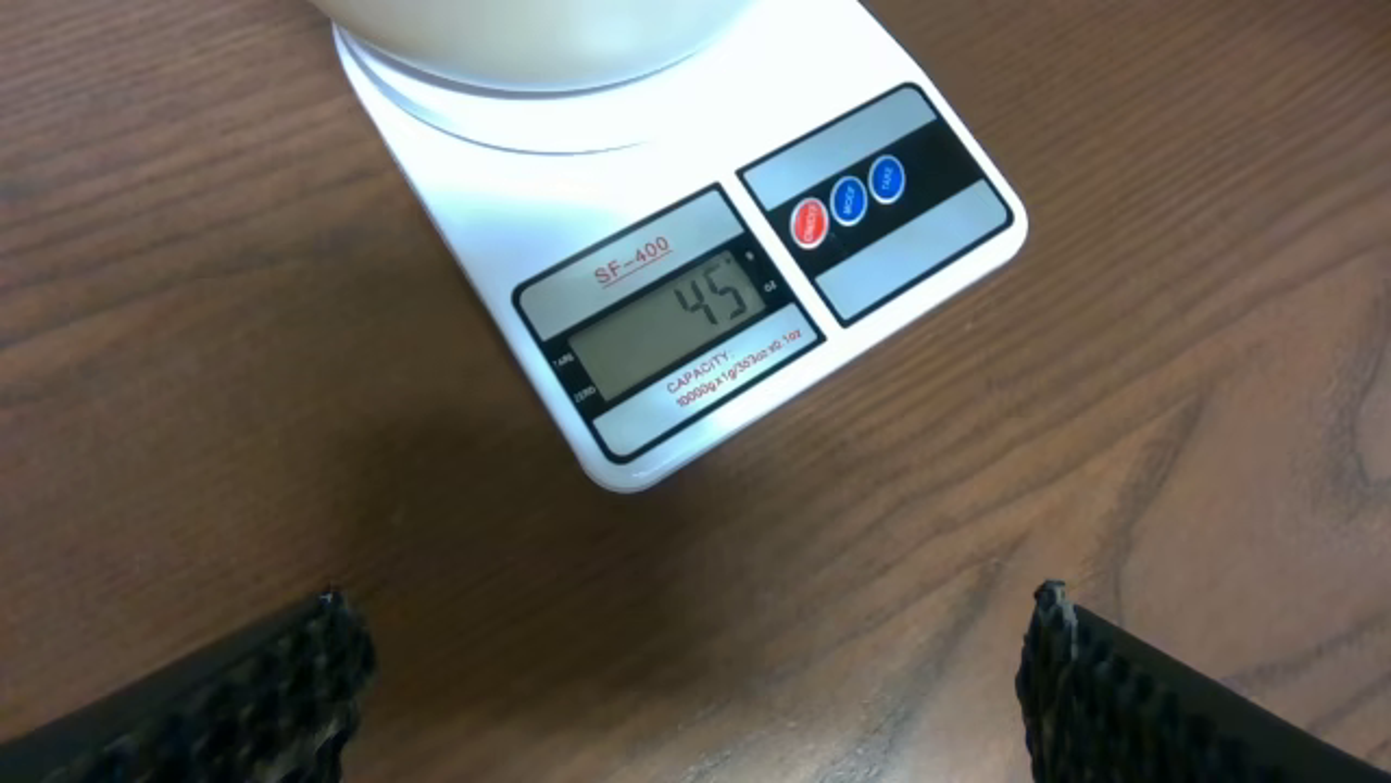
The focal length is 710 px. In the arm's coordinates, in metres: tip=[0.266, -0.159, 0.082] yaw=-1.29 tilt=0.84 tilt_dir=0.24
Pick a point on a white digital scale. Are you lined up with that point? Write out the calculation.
White digital scale: at (711, 218)
Spot straight below the gripper: (678, 658)
Gap right in the image: about 0.006 m
Gap up in the image: about 0.115 m
Image right, in the arm's axes = (cos(yaw), sin(yaw)) = (cos(-1.29), sin(-1.29)) = (0.277, -0.961)
Image up, in the arm's axes = (-sin(yaw), cos(yaw)) = (0.961, 0.277)
Move = gap right * image right + gap up * image up = 0.006 * (0.277, -0.961) + 0.115 * (0.961, 0.277) = (0.112, 0.026) m
Target = tip + move = (0.266, -0.159) + (0.112, 0.026) = (0.378, -0.133) m
Distance to move = sqrt(0.112^2 + 0.026^2) = 0.115 m
Lined up (within 0.02 m)? 0.115 >= 0.02, so no
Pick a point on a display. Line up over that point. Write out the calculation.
Display: at (698, 305)
Spot straight below the gripper: (678, 658)
Gap right in the image: about 0.003 m
Gap up in the image: about 0.090 m
Image right, in the arm's axes = (cos(yaw), sin(yaw)) = (cos(-1.29), sin(-1.29)) = (0.277, -0.961)
Image up, in the arm's axes = (-sin(yaw), cos(yaw)) = (0.961, 0.277)
Move = gap right * image right + gap up * image up = 0.003 * (0.277, -0.961) + 0.090 * (0.961, 0.277) = (0.087, 0.022) m
Target = tip + move = (0.266, -0.159) + (0.087, 0.022) = (0.353, -0.137) m
Distance to move = sqrt(0.087^2 + 0.022^2) = 0.090 m
Already lined up (within 0.02 m)? 0.090 >= 0.02, so no
